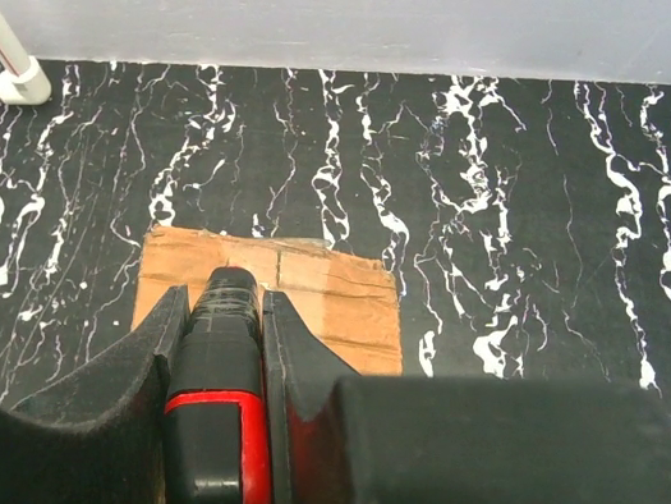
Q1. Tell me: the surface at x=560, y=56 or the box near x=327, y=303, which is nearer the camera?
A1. The box near x=327, y=303

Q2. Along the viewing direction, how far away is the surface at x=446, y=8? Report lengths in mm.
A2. 525 millimeters

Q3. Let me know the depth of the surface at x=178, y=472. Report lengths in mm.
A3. 81 millimeters

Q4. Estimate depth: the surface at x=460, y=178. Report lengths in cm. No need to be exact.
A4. 55 centimeters

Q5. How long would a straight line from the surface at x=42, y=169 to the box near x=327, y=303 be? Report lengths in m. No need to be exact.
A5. 0.41 meters

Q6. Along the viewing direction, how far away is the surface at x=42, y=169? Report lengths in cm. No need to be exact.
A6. 52 centimeters

